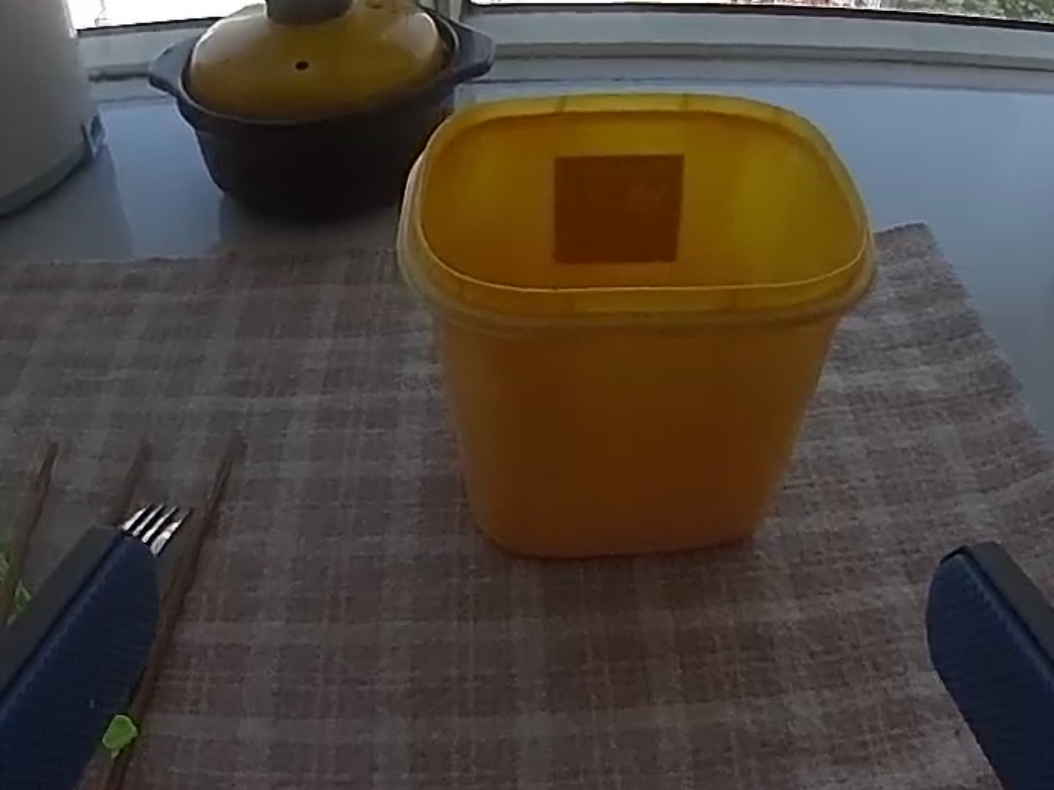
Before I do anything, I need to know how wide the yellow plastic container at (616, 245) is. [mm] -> 118 mm
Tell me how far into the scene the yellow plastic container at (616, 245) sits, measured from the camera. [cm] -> 37.7 cm
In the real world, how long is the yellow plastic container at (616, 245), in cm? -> 16.9 cm
